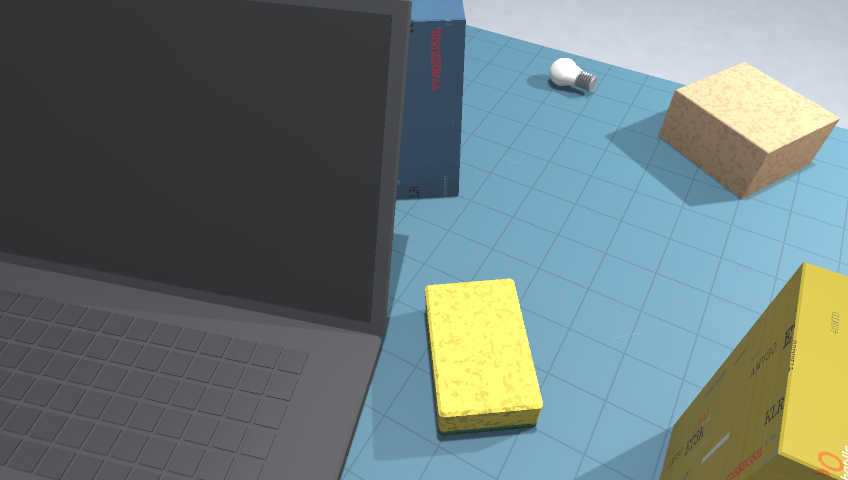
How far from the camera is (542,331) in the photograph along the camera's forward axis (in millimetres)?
407

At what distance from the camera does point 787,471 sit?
0.19m

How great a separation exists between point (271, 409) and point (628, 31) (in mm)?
1865

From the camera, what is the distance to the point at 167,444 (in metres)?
0.34

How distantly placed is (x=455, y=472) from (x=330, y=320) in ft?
0.43

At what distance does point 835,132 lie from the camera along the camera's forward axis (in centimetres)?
54.5

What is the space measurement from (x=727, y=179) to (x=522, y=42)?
28.6 centimetres

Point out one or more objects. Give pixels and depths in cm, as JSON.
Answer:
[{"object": "sponge", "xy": [480, 358], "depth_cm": 35.8}]

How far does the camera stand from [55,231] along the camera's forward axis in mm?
420

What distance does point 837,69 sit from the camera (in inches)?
66.90

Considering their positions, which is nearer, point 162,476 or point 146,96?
point 162,476

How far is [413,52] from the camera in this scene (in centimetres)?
38.8

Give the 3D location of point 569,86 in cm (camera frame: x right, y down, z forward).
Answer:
(15.5, -16.3, 60.1)

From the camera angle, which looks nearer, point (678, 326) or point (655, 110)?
point (678, 326)

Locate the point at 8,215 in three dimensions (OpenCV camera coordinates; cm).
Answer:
(-31.2, -1.8, 42.4)

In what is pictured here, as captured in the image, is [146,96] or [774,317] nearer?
[774,317]

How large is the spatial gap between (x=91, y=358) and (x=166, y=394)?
66 mm

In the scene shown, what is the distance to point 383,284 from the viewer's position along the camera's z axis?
0.38 metres
